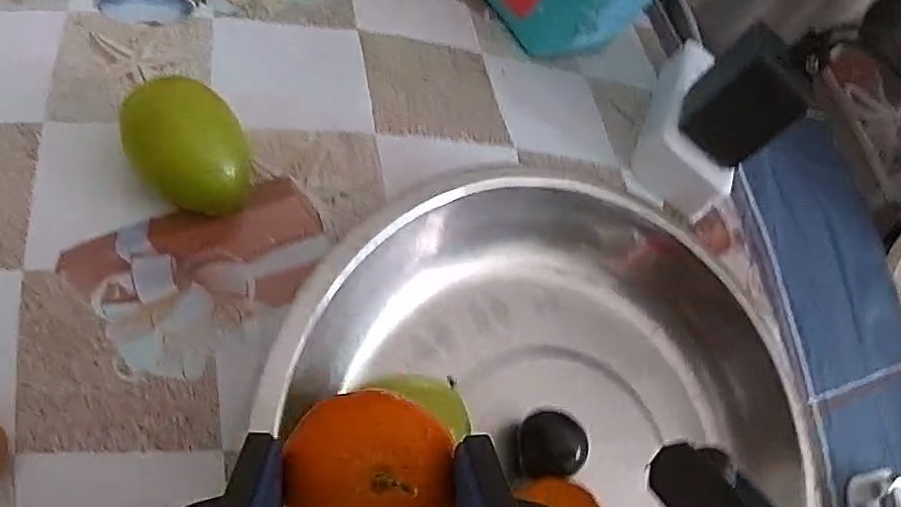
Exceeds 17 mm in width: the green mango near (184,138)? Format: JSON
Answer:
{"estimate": true}
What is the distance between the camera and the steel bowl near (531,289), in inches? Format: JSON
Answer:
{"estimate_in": 9.6}
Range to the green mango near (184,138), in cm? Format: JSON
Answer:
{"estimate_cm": 19.1}
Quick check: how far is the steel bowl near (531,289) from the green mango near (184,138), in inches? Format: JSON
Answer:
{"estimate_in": 5.7}
